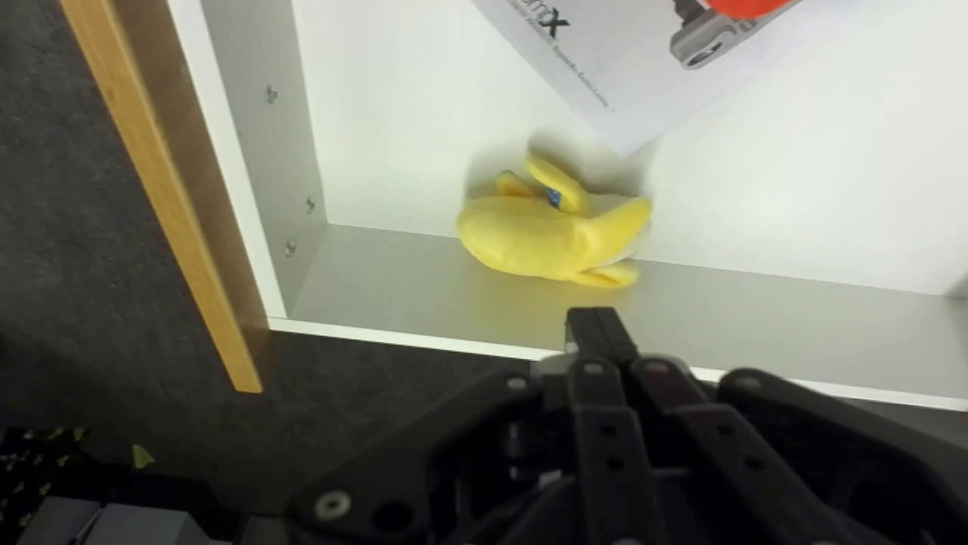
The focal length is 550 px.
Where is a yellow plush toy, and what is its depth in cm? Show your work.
Location: (530, 235)
Edges: (466, 200), (640, 238)
Size in the image = √((640 - 466)² + (238 - 200)²) = 178 px
True size ≈ 11.7 cm
Depth = focal length · true size / size in the image = 550 · 11.7 / 178 = 36.2 cm
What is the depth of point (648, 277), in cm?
40.4
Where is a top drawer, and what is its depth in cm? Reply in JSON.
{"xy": [423, 341], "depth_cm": 36.6}
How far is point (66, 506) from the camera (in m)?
2.335
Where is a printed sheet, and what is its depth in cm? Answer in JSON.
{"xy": [566, 53], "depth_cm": 30.8}
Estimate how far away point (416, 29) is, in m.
0.313
